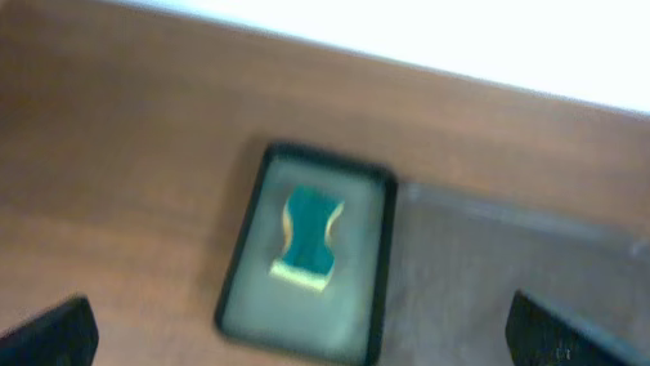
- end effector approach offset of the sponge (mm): 329
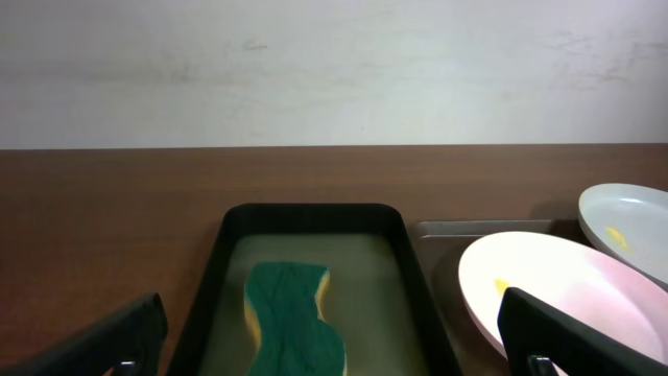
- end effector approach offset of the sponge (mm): 98
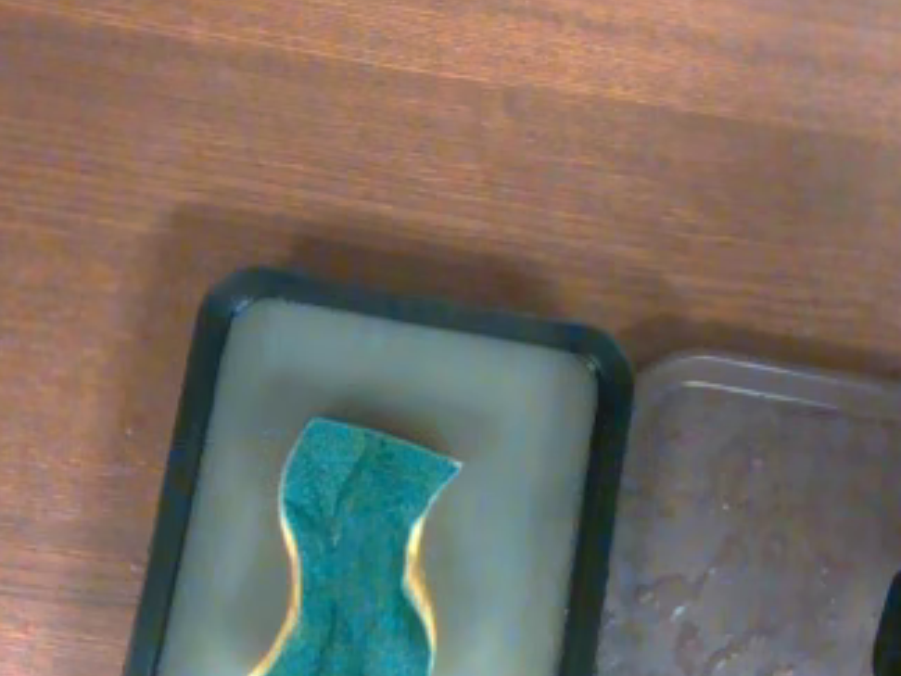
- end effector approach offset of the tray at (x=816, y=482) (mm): 276
